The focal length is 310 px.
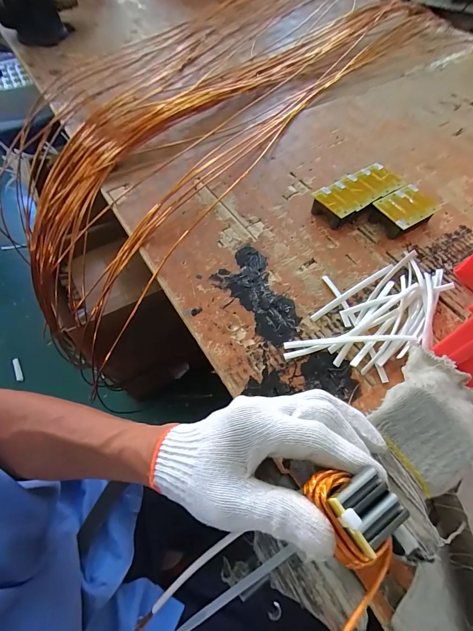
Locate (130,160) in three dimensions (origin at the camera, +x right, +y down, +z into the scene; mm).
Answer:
(-209, -305, 618)

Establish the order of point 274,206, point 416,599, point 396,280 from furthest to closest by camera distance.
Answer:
point 274,206 → point 396,280 → point 416,599

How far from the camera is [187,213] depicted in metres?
0.556

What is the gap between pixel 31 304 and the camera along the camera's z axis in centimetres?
139.0

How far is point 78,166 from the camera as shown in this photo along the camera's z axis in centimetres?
63.5

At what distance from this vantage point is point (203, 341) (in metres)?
0.428

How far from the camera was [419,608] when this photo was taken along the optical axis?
0.948ft

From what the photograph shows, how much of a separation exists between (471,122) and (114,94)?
0.853m

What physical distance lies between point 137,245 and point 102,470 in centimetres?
35.5

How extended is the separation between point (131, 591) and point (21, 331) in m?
1.332

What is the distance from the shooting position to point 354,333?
42.2 cm

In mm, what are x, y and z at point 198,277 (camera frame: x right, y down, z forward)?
(-58, -58, 481)

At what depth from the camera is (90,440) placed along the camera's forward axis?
27.2 centimetres

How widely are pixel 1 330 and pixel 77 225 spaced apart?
1.066 meters

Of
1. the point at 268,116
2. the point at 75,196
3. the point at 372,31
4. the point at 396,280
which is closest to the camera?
the point at 396,280

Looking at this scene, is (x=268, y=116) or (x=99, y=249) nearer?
(x=268, y=116)

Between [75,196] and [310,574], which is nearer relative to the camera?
[310,574]

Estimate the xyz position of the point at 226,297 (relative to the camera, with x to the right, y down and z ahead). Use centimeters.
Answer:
(-1.4, -2.6, 46.3)

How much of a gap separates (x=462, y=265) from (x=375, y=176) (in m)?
0.213

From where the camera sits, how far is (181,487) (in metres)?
0.220

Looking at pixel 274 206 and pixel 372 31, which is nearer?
pixel 274 206

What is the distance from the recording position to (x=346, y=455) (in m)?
0.195

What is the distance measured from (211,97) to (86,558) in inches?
34.03
